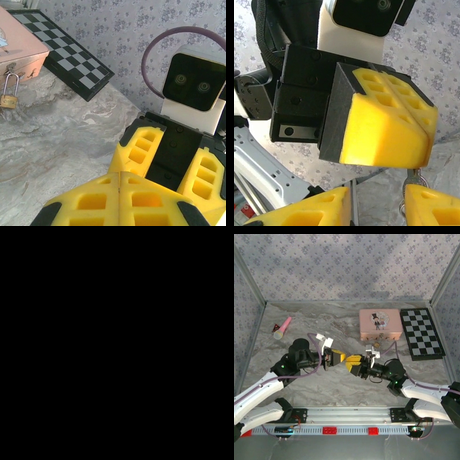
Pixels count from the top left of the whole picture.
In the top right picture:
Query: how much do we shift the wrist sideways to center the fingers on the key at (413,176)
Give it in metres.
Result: right by 0.016 m
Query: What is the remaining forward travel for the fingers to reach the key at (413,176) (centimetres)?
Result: 0.9 cm
